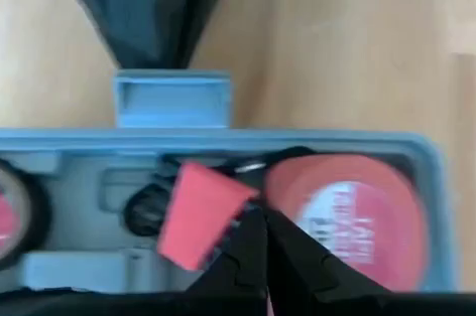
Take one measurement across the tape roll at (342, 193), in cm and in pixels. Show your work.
Real size ≈ 5.7 cm
Opposite edges: (296, 158), (426, 260)
Size in the image = √((426 - 296)² + (260 - 158)²) = 165 px
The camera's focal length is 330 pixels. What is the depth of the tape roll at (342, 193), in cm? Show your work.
Depth = focal length × real size / size in the image = 330 × 5.7 / 165 = 11.4 cm
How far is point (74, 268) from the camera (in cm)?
11.3
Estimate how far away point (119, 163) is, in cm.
13.0
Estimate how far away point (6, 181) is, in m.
0.116
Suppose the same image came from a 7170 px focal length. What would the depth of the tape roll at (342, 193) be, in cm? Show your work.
Depth = focal length × real size / size in the image = 7170 × 5.7 / 165 = 247.7 cm
